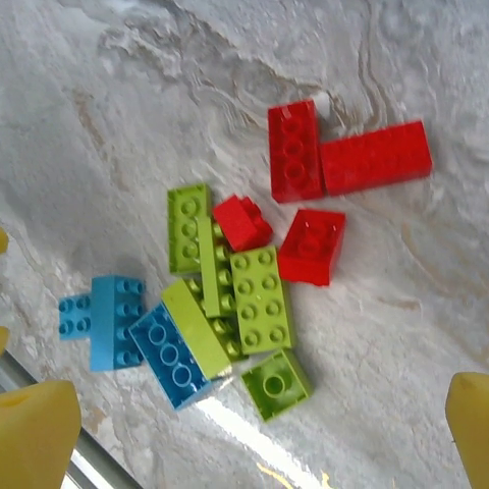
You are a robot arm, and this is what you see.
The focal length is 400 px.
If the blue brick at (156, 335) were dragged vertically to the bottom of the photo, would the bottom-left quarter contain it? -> yes
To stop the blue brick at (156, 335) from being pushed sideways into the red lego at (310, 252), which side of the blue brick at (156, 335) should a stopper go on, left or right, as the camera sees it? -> right
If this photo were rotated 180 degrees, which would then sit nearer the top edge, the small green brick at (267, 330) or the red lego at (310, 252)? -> the small green brick
